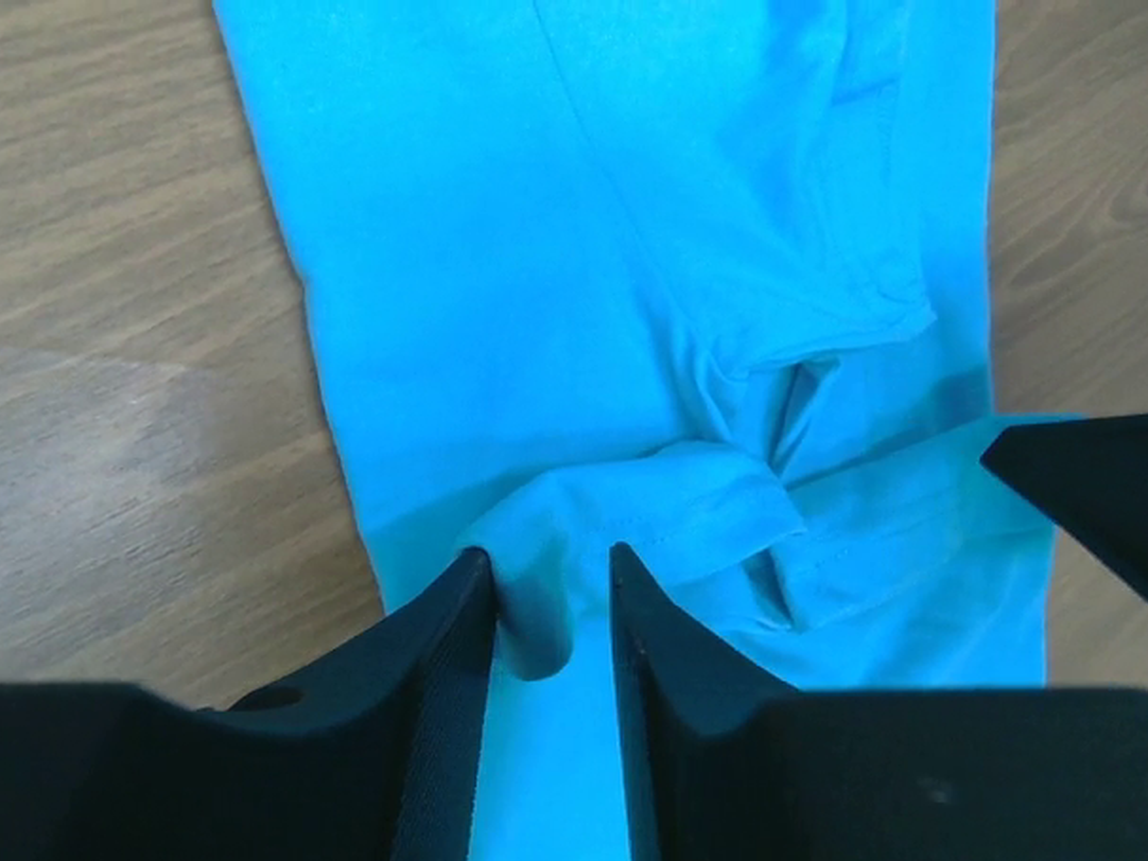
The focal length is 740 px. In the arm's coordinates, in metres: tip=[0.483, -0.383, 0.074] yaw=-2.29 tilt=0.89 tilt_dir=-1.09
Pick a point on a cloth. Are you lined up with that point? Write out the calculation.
Cloth: pixel (640, 263)
Where the gripper would land if lowered straight down: (521, 543)
Offset right in the picture ~ 0.038 m
Offset up in the picture ~ 0.066 m
Picture right, in the arm's axes = (cos(yaw), sin(yaw)) = (cos(-2.29), sin(-2.29)) = (-0.659, -0.752)
Picture up, in the arm's axes = (-sin(yaw), cos(yaw)) = (0.752, -0.659)
Move = offset right * picture right + offset up * picture up = 0.038 * (-0.659, -0.752) + 0.066 * (0.752, -0.659) = (0.025, -0.072) m
Target = tip + move = (0.483, -0.383) + (0.025, -0.072) = (0.508, -0.455) m
Length of the move = sqrt(0.025**2 + (-0.072)**2) = 0.076 m
Lined up (within 0.02 m)? 0.076 >= 0.02, so no
